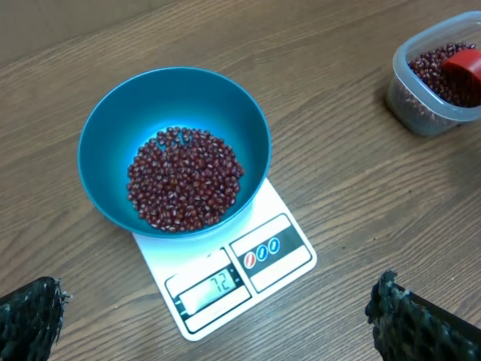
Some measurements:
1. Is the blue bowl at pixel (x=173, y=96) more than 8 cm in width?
Yes
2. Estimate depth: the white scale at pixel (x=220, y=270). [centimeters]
31.9 cm or so.
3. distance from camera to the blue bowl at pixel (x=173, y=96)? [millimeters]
I'd say 338 mm.
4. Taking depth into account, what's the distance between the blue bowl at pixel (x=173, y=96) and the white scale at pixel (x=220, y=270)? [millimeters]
Straight line: 182 mm.
